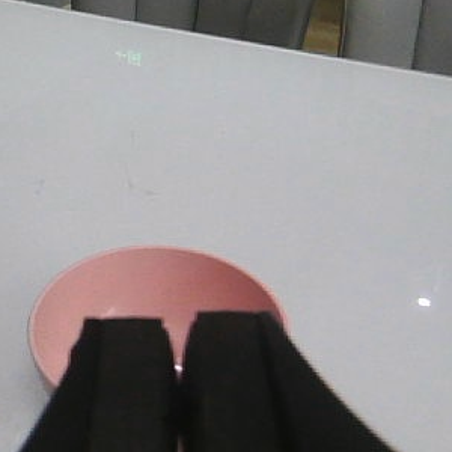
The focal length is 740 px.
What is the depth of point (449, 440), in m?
0.399
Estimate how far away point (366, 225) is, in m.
0.578
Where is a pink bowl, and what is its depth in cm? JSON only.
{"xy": [149, 294], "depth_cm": 43.4}
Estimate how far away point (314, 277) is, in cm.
51.6
